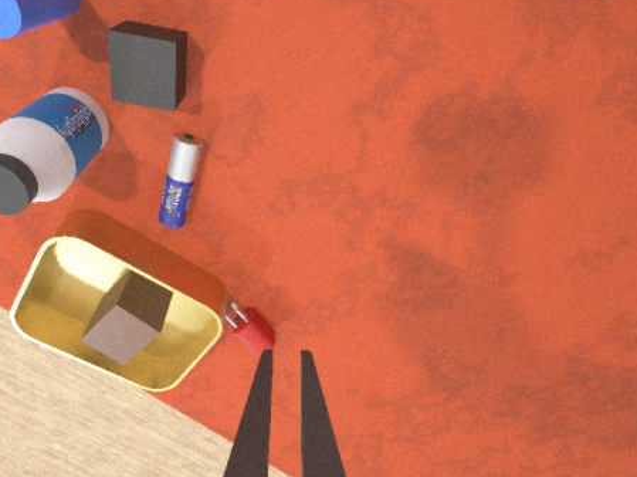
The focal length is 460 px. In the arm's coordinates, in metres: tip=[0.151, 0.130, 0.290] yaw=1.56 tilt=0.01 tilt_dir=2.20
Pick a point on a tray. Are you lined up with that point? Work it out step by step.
Tray: at (94, 276)
Going straight down, the gripper lands at: (287, 102)
Error right in the picture ≈ -0.170 m
Error up in the picture ≈ -0.151 m
Picture right, in the arm's axes = (cos(yaw), sin(yaw)) = (cos(1.56), sin(1.56)) = (0.011, 1.000)
Picture up, in the arm's axes = (-sin(yaw), cos(yaw)) = (-1.000, 0.011)
Move = error right * picture right + error up * picture up = -0.170 * (0.011, 1.000) + (-0.151) * (-1.000, 0.011) = (0.149, -0.172) m
New position = tip + move = (0.151, 0.130) + (0.149, -0.172) = (0.300, -0.042) m
Distance to move = sqrt(0.149^2 + (-0.172)^2) = 0.228 m
Lined up (within 0.02 m)? 0.228 >= 0.02, so no
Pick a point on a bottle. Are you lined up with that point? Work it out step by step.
Bottle: at (39, 151)
Going straight down, the gripper lands at: (287, 102)
Error right in the picture ≈ -0.138 m
Error up in the picture ≈ -0.004 m
Picture right, in the arm's axes = (cos(yaw), sin(yaw)) = (cos(1.56), sin(1.56)) = (0.011, 1.000)
Picture up, in the arm's axes = (-sin(yaw), cos(yaw)) = (-1.000, 0.011)
Move = error right * picture right + error up * picture up = -0.138 * (0.011, 1.000) + (-0.004) * (-1.000, 0.011) = (0.002, -0.138) m
New position = tip + move = (0.151, 0.130) + (0.002, -0.138) = (0.153, -0.008) m
Distance to move = sqrt(0.002^2 + (-0.138)^2) = 0.138 m
Lined up (within 0.02 m)? 0.138 >= 0.02, so no
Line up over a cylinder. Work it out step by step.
Cylinder: at (23, 2)
Going straight down, the gripper lands at: (287, 102)
Error right in the picture ≈ -0.128 m
Error up in the picture ≈ 0.065 m
Picture right, in the arm's axes = (cos(yaw), sin(yaw)) = (cos(1.56), sin(1.56)) = (0.011, 1.000)
Picture up, in the arm's axes = (-sin(yaw), cos(yaw)) = (-1.000, 0.011)
Move = error right * picture right + error up * picture up = -0.128 * (0.011, 1.000) + 0.065 * (-1.000, 0.011) = (-0.066, -0.127) m
New position = tip + move = (0.151, 0.130) + (-0.066, -0.127) = (0.085, 0.003) m
Distance to move = sqrt((-0.066)^2 + (-0.127)^2) = 0.143 m
Lined up before moving (within 0.02 m)? 0.143 >= 0.02, so no
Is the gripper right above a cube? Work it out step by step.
Cube: at (148, 64)
Going straight down, the gripper lands at: (287, 102)
Error right in the picture ≈ -0.082 m
Error up in the picture ≈ 0.030 m
Picture right, in the arm's axes = (cos(yaw), sin(yaw)) = (cos(1.56), sin(1.56)) = (0.011, 1.000)
Picture up, in the arm's axes = (-sin(yaw), cos(yaw)) = (-1.000, 0.011)
Move = error right * picture right + error up * picture up = -0.082 * (0.011, 1.000) + 0.030 * (-1.000, 0.011) = (-0.031, -0.082) m
New position = tip + move = (0.151, 0.130) + (-0.031, -0.082) = (0.120, 0.048) m
Distance to move = sqrt((-0.031)^2 + (-0.082)^2) = 0.088 m
Lined up (within 0.02 m)? 0.088 >= 0.02, so no
